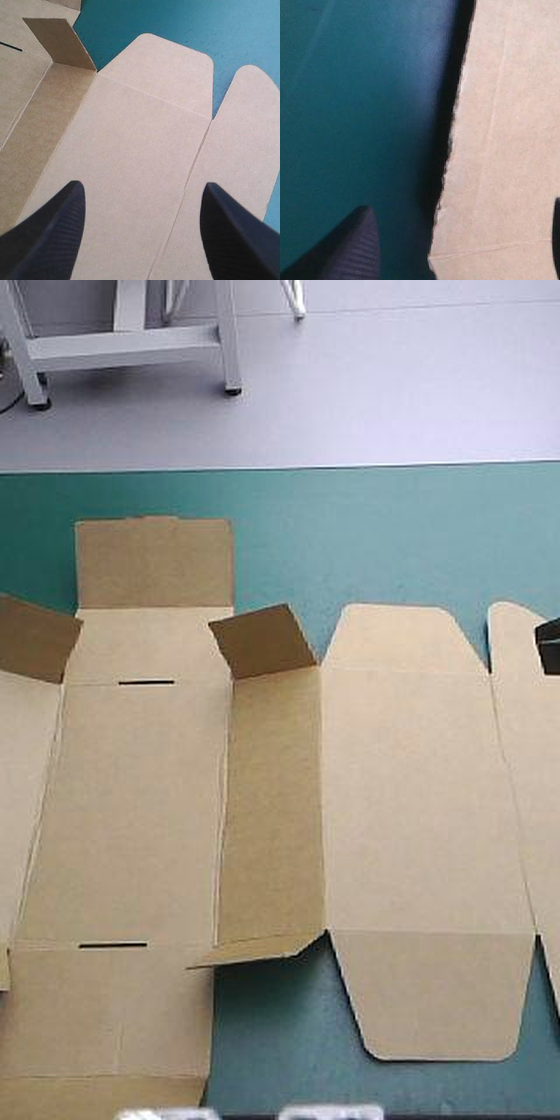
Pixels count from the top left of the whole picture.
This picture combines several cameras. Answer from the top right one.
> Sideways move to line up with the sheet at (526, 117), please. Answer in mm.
right by 37
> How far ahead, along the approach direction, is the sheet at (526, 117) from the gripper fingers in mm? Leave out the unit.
109
